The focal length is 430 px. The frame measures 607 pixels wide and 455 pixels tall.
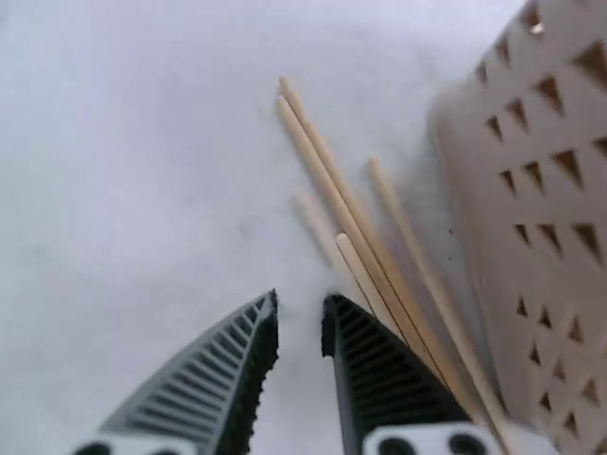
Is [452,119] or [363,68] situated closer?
[452,119]

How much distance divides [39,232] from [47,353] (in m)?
0.051

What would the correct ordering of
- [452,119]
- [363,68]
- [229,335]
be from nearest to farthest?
1. [229,335]
2. [452,119]
3. [363,68]

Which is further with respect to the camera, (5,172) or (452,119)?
(5,172)

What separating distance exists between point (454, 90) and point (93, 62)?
152 millimetres

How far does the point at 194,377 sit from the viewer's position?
9.3 centimetres

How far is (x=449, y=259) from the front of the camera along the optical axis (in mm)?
170

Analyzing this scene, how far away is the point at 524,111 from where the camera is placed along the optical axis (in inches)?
4.03

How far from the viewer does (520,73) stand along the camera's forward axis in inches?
3.96

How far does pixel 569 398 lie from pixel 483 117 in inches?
3.26

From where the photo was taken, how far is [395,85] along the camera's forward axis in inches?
6.84

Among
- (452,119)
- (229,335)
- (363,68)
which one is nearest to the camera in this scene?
(229,335)

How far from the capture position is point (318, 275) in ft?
0.565

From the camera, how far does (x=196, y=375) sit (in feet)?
0.307

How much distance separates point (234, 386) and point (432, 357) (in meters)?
0.102

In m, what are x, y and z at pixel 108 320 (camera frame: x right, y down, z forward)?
(-0.082, 0.039, 0.180)

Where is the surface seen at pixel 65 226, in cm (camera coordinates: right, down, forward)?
(-10.2, -0.1, 18.3)

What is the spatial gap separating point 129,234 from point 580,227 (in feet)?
0.524

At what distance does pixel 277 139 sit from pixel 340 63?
0.040 meters

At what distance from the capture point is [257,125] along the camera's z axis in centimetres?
17.8

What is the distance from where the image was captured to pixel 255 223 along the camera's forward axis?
0.176m

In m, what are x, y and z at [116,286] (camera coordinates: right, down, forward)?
(-0.079, 0.024, 0.180)
